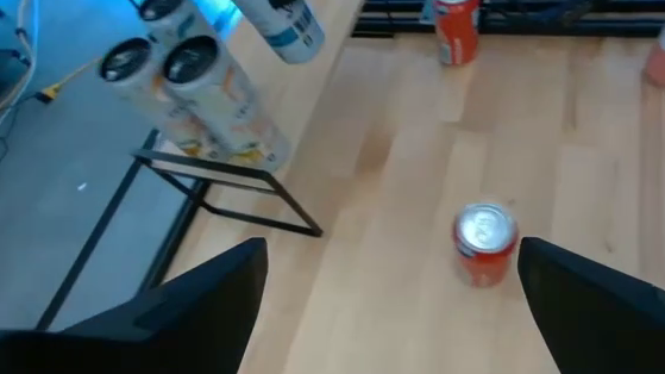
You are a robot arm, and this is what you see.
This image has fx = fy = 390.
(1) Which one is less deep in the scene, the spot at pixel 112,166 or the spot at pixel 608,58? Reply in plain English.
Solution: Going with the spot at pixel 608,58.
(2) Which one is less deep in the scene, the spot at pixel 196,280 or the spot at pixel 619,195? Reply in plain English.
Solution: Going with the spot at pixel 196,280.
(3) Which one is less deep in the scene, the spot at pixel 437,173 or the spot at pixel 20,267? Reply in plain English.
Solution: Going with the spot at pixel 437,173.
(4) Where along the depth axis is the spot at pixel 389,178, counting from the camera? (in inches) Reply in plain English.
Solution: 22.3 in.
